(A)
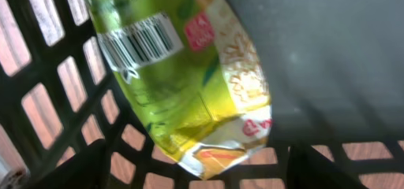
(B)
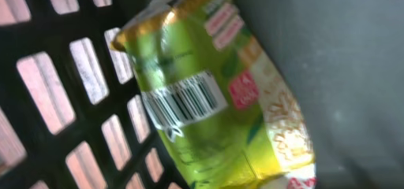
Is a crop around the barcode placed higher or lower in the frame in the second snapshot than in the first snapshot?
Lower
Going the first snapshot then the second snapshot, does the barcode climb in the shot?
No
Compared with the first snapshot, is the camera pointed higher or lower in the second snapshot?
Higher
